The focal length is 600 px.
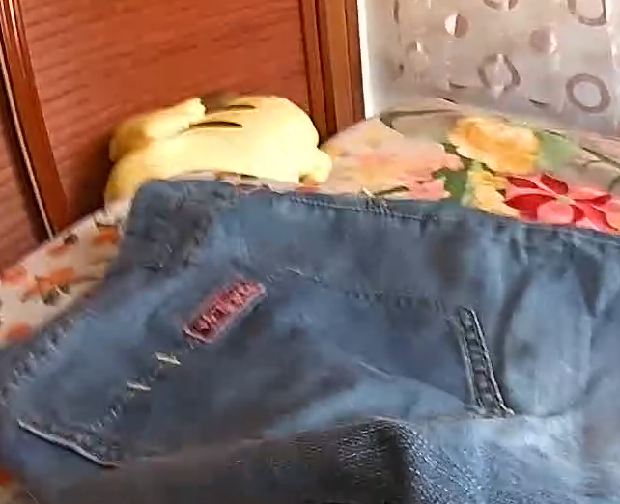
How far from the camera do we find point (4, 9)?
32.15 inches

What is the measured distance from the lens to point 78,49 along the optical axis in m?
0.968

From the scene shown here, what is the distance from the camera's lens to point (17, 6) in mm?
837

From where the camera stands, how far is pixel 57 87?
948 millimetres

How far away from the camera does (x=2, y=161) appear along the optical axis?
88.5 centimetres

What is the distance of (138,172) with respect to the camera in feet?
2.986
